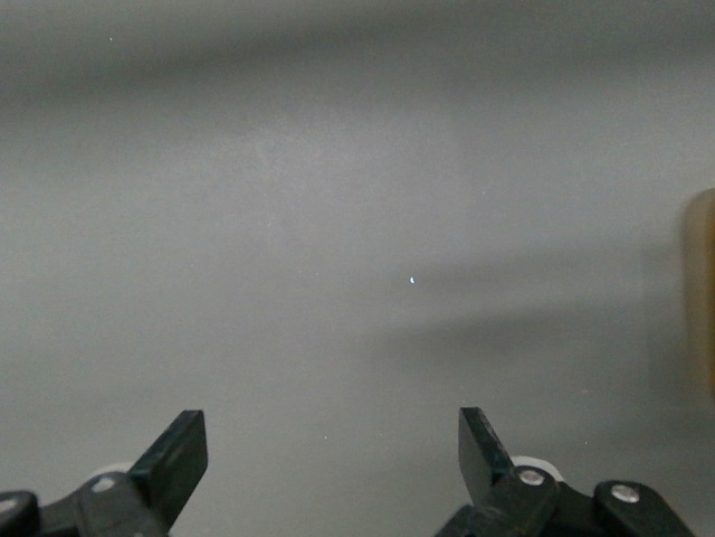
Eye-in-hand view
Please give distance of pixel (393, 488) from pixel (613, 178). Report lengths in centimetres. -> roughly 43.6 centimetres
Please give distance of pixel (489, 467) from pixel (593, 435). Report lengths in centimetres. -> roughly 47.8 centimetres
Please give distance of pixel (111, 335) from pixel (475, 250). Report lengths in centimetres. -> roughly 43.8 centimetres
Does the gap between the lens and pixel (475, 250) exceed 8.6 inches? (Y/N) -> Y
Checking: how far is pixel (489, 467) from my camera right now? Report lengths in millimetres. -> roughly 115 millimetres
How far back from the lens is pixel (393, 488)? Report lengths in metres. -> roughly 0.531 metres
